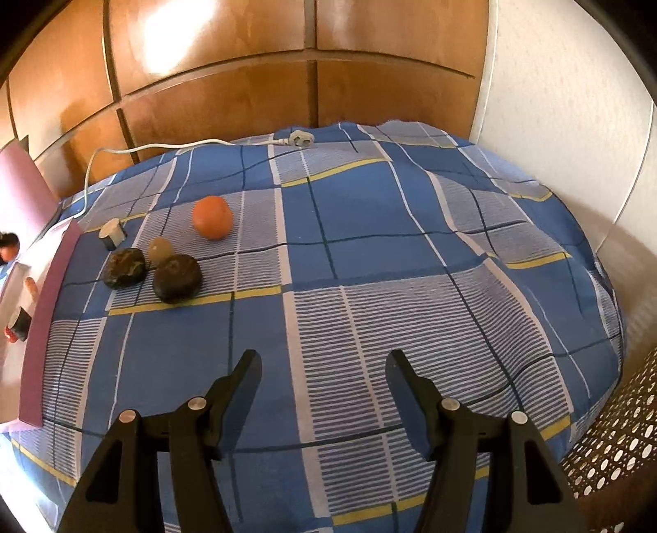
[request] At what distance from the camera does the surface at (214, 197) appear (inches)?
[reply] about 8.0 inches
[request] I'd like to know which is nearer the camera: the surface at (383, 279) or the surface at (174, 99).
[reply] the surface at (383, 279)
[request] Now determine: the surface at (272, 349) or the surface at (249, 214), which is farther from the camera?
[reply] the surface at (249, 214)
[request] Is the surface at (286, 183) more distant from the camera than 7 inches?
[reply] yes
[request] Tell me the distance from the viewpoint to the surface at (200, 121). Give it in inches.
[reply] about 14.3 inches
